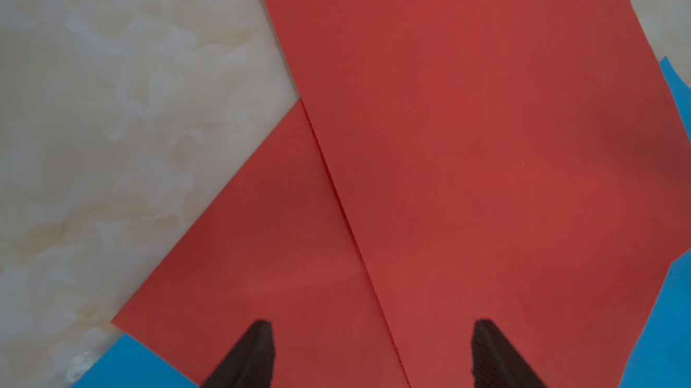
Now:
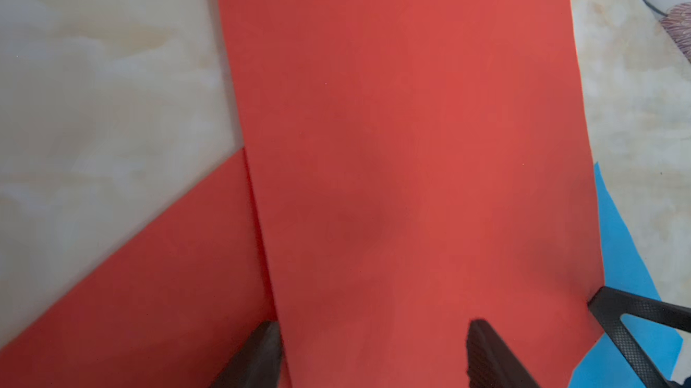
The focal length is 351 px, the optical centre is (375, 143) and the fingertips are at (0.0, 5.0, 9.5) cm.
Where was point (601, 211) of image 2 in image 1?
[685, 108]
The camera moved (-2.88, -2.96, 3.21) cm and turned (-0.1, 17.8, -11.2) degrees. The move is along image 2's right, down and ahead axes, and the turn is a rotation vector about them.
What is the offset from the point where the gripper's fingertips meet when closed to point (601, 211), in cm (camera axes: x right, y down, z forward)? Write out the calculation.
Match in image 1: (685, 108)
Lens distortion: small
With the camera's turn undone = (685, 108) rotated by (0.1, -17.8, 11.2) degrees = (530, 154)
Disparity in x = 530 − 601 = -71 px
Pixels from centre = 530 − 375 = 155 px
Depth = (focal length × move right − pixels from centre × move ahead) ÷ disparity = (351 × (-2.88) − 155 × 3.21) ÷ (-71) = (-1010.88 − 497.55) ÷ (-71) = -1508.43 ÷ (-71) = 21.2 cm
Right of the camera ≈ 13.6 cm
Down from the camera ≈ 3.9 cm
From the fingertips = (right, down, depth) − fingertips = (13.6, 3.9, 21.2) − (0.0, 5.0, 9.5) = (13.6, -1.1, 11.7) cm
Is that point where the fingertips would close? no
